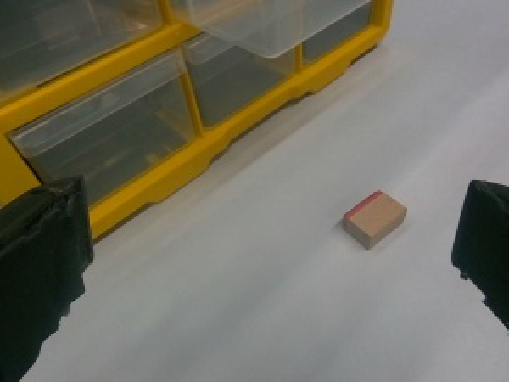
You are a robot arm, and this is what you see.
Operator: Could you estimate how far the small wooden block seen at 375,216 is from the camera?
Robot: Roughly 24.4 cm
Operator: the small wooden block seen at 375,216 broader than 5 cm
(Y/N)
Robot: N
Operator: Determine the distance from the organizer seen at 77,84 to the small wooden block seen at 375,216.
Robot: Roughly 20.3 cm
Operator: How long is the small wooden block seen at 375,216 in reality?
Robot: Roughly 3.8 cm
